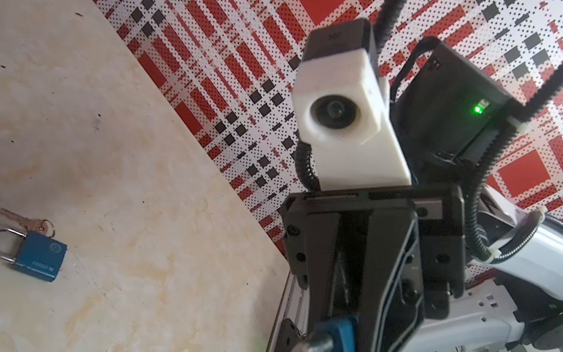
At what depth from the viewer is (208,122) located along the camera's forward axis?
732 millimetres

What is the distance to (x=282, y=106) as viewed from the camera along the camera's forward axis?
2.269 ft

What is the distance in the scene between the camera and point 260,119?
2.322ft

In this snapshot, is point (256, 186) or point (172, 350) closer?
point (172, 350)

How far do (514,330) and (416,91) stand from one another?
0.336 m

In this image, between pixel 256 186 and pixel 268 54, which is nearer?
pixel 268 54

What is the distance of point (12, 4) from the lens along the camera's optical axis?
46.7 cm

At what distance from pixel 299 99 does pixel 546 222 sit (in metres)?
0.321

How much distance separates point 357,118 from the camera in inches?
5.67

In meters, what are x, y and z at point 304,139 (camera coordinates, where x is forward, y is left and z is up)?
(0.153, -0.011, 0.015)

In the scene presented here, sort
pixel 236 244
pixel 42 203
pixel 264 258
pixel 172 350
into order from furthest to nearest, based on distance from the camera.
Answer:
pixel 264 258
pixel 236 244
pixel 172 350
pixel 42 203

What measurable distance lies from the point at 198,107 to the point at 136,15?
20.0 cm

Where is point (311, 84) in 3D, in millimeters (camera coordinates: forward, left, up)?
(139, -13, 35)

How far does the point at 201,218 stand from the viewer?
554 mm

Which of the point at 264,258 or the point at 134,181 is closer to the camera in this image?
the point at 134,181

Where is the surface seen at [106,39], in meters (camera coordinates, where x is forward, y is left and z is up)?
(0.598, 0.301, 0.218)

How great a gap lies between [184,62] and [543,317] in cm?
70.2

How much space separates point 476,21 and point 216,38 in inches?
18.44

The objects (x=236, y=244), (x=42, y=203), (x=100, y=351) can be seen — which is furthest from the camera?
(x=236, y=244)

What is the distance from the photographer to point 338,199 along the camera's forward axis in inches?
7.31

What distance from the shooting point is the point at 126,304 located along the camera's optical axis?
0.367 m

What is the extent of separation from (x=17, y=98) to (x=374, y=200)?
1.393ft

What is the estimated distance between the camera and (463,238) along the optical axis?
6.77 inches
